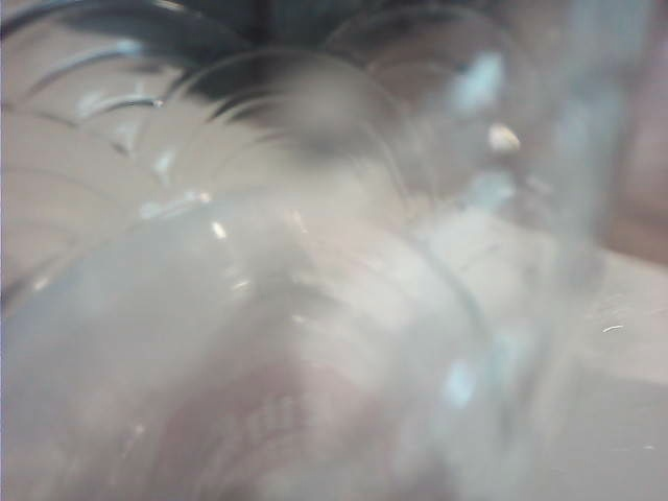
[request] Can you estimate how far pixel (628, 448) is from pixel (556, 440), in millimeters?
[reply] ~35 mm
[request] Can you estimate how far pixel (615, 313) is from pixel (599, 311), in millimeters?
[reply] ~9 mm
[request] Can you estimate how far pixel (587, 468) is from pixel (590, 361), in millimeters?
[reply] ~62 mm
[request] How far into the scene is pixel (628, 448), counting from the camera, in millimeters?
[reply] The depth is 226 mm.
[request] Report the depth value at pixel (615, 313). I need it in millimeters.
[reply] 285 mm.
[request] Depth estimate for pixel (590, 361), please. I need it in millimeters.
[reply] The camera is 260 mm from pixel (590, 361).
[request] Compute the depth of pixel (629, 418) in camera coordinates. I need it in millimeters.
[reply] Its depth is about 238 mm.
